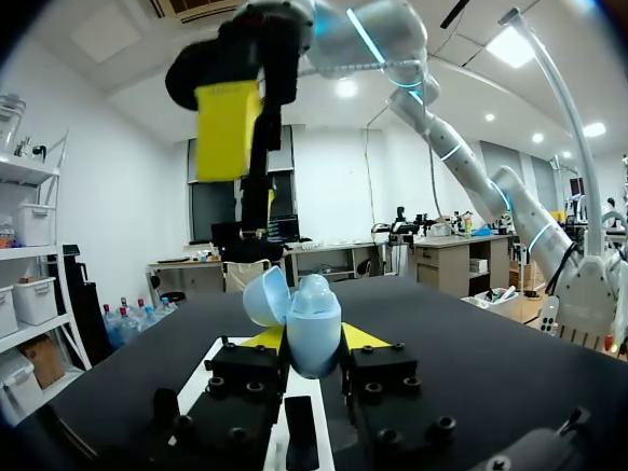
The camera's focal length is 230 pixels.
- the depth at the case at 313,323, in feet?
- 0.3 feet
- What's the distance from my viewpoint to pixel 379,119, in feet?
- 9.1 feet
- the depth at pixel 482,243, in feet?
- 5.9 feet
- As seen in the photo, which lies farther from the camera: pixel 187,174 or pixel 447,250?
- Pixel 187,174
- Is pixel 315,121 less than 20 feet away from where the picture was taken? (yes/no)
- Yes
